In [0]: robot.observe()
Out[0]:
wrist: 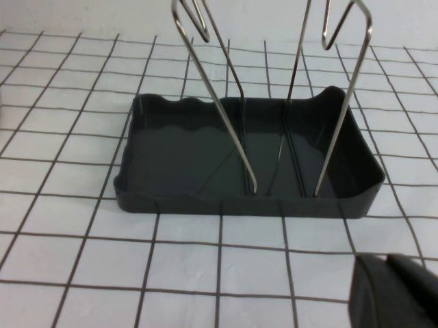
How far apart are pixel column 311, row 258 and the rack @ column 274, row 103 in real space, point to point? about 7.2 inches
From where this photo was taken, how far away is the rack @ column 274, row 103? about 17.0 inches
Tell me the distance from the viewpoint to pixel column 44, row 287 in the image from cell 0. about 11.1 inches
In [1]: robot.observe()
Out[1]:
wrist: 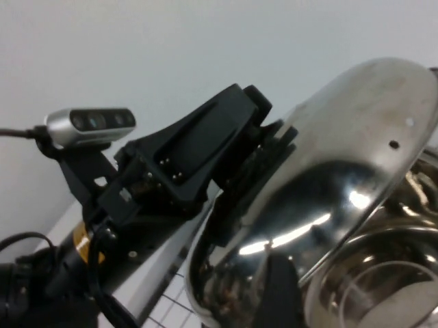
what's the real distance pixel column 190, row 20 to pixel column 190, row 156 about 15.1 inches
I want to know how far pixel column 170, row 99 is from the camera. about 30.5 inches
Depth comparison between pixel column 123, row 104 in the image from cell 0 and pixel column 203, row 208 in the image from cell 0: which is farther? pixel column 123, row 104 in the image from cell 0
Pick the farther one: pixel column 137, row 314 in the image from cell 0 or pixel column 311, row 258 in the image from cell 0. pixel column 311, row 258 in the image from cell 0
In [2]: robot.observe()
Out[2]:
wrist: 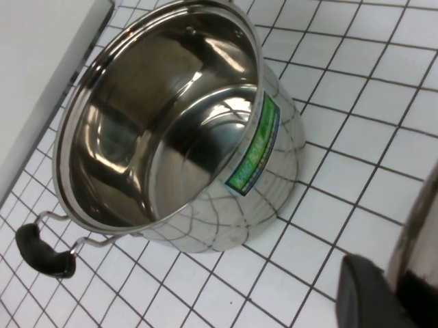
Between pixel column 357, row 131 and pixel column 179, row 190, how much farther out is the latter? about 3.1 inches
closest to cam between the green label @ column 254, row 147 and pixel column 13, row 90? the green label @ column 254, row 147
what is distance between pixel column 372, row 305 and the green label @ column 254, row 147 about 9.2 inches
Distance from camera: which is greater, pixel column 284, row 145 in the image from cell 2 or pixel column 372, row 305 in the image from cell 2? pixel column 284, row 145 in the image from cell 2
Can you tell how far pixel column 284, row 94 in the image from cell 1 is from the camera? about 23.4 inches
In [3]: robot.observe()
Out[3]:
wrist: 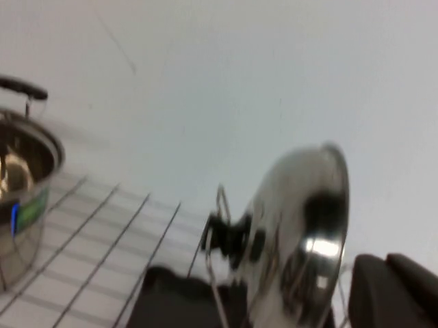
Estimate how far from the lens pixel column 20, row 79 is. about 21.7 inches
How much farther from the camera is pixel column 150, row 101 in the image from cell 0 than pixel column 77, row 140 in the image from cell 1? 4.9 inches
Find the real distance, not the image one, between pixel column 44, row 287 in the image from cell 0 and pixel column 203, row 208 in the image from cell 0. about 5.0 inches
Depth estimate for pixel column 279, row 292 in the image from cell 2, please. about 14.8 inches
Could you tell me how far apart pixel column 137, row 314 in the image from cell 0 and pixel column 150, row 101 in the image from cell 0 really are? about 9.1 inches
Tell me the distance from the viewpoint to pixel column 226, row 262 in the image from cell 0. about 11.9 inches
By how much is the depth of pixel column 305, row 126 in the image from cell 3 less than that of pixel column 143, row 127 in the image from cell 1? 16.5 inches
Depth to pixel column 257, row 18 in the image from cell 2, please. about 20.5 inches
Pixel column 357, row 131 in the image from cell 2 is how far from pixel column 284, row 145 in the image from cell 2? about 3.4 inches
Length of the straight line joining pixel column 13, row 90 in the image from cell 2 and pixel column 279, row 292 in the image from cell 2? about 25.9 inches
